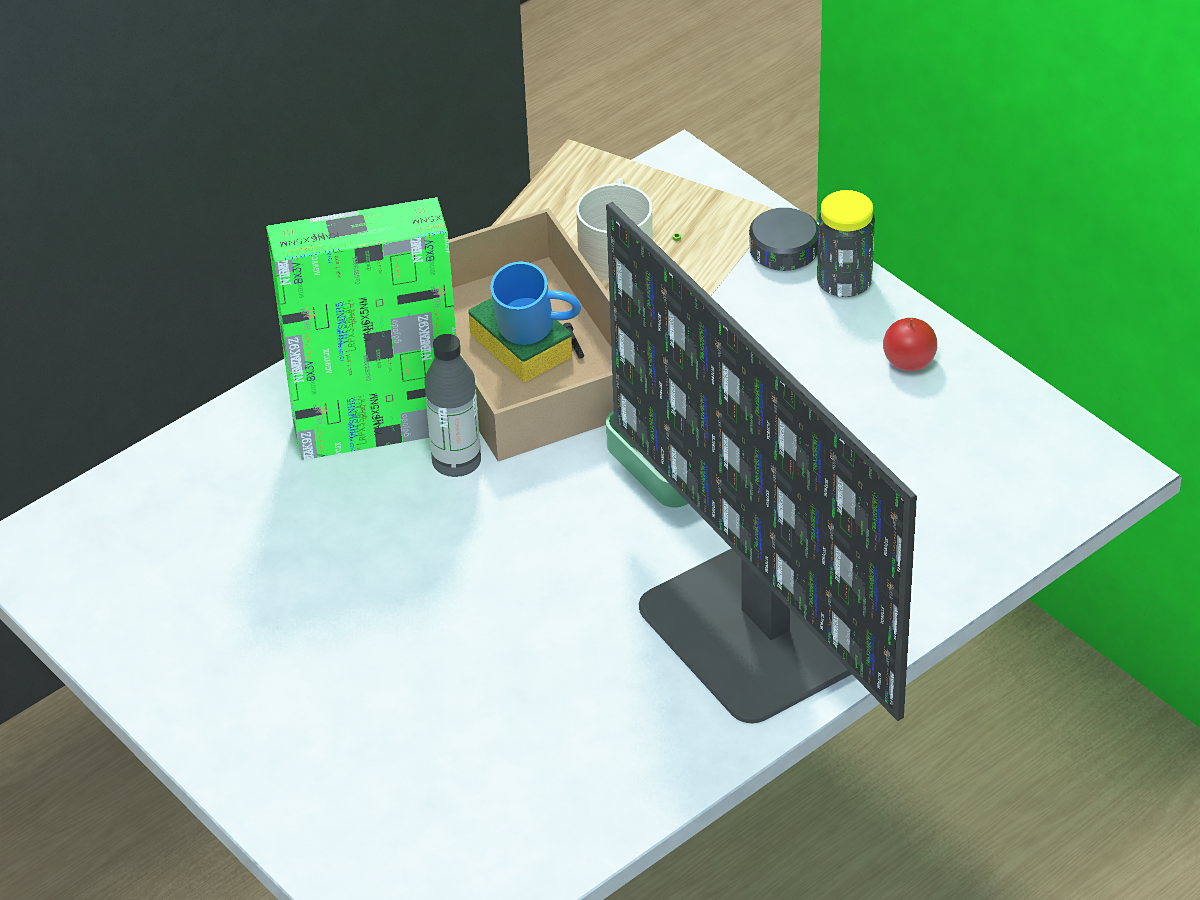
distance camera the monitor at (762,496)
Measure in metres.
3.22 meters.

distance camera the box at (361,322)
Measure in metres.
3.48 meters.

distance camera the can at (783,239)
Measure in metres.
3.80 meters.

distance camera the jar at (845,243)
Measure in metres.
3.71 meters.

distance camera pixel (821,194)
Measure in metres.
4.31 meters.

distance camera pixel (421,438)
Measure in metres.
3.63 meters.

